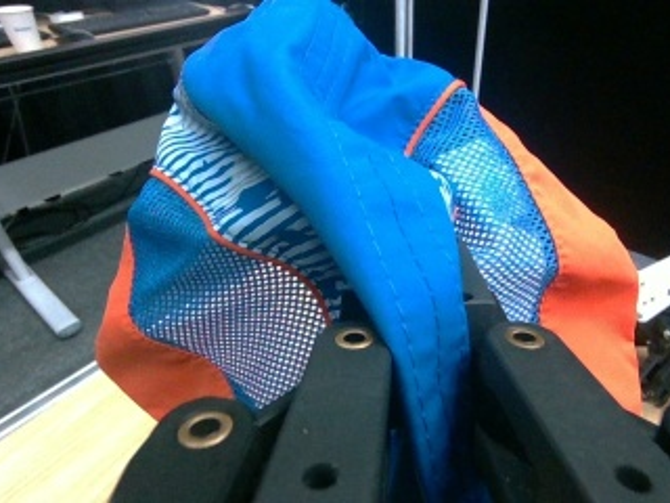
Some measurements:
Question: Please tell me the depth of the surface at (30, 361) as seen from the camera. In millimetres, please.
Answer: 1330 millimetres

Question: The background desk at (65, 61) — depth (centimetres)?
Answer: 100.2 centimetres

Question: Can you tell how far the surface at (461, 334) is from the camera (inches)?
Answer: 3.2 inches

